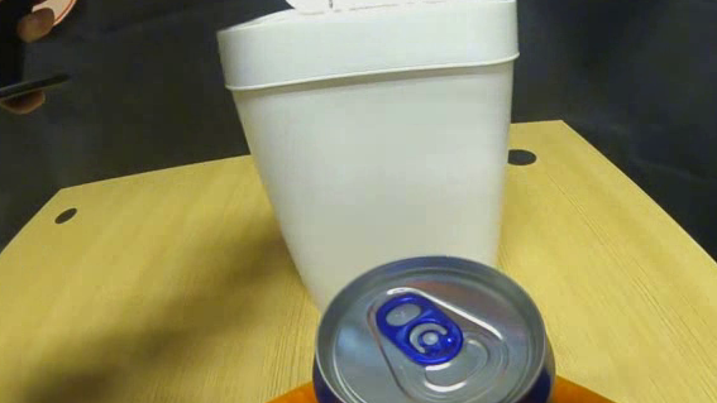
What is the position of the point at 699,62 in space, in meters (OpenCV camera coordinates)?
(0.587, -0.291, 0.497)

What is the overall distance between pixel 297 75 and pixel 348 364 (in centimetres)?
19.6

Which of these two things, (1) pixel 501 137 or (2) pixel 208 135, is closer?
(1) pixel 501 137

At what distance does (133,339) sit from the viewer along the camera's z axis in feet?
1.276

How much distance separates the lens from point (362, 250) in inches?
12.54

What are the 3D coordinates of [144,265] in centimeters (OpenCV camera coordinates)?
(-30.3, 9.8, 51.2)

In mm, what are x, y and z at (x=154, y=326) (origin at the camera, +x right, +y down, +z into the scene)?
(-237, 156, 405)

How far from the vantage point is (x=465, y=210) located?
0.293m

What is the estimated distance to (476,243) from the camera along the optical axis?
31.0 centimetres

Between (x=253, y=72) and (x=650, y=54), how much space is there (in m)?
0.688

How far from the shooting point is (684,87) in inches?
21.29

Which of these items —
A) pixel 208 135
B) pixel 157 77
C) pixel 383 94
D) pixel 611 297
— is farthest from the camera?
pixel 208 135

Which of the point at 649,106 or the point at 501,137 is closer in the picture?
the point at 501,137

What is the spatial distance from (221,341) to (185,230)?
10.33 inches

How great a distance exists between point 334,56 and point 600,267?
35.3cm

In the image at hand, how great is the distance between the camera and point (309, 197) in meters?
0.294

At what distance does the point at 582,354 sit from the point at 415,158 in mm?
234

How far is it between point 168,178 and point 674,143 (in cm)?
100.1

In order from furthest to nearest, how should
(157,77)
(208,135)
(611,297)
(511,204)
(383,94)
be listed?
1. (208,135)
2. (157,77)
3. (511,204)
4. (611,297)
5. (383,94)

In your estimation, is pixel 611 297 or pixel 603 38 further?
pixel 603 38

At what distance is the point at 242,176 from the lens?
0.716 meters

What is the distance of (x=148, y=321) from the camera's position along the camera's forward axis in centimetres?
41.2

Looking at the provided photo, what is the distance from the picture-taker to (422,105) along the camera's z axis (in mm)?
245
